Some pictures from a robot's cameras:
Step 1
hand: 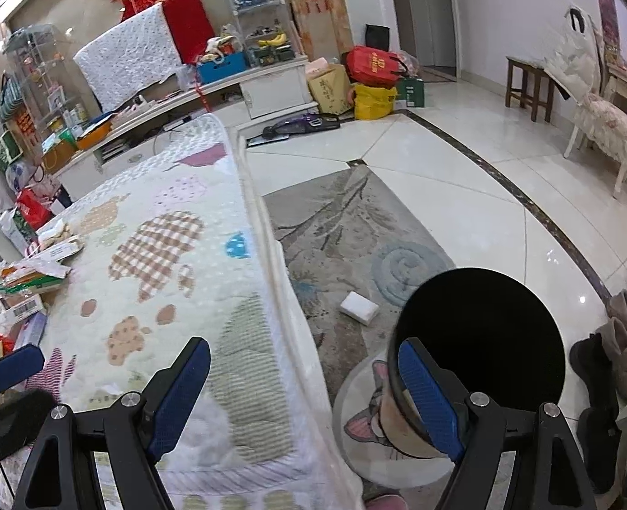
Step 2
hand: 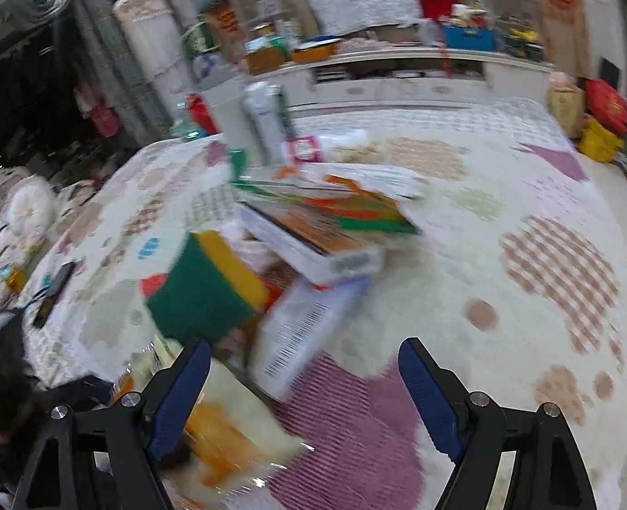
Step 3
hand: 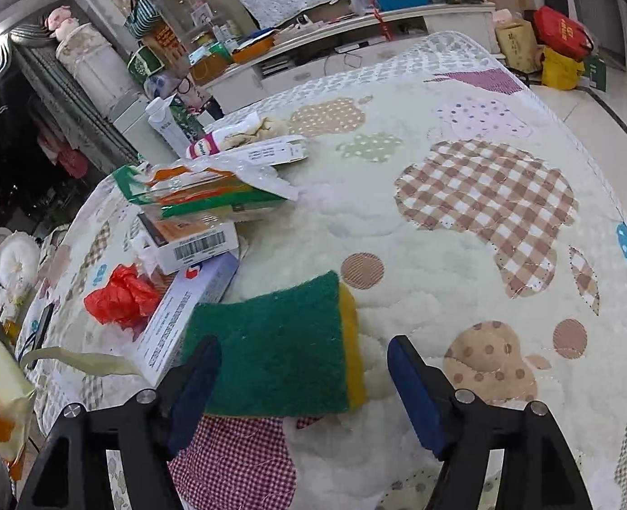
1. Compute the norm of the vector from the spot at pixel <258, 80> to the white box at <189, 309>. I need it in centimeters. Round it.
184
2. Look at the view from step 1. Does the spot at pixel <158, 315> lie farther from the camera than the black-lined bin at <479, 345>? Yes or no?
No.
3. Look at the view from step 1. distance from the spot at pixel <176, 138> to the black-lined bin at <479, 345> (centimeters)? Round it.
72
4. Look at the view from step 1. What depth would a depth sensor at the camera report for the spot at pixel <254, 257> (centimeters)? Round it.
23
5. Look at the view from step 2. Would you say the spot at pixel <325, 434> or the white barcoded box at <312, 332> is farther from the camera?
white barcoded box at <312, 332>
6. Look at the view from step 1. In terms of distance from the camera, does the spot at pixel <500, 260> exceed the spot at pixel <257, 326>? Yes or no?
Yes.
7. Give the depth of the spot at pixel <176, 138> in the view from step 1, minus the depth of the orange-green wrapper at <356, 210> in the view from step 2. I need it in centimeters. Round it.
38
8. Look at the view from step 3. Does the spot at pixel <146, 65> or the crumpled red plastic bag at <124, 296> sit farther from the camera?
spot at pixel <146, 65>
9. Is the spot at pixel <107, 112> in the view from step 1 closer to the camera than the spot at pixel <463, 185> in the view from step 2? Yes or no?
No.
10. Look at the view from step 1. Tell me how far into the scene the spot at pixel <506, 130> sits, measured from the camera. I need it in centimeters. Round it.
142
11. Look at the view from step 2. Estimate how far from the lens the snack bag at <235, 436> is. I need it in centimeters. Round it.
12
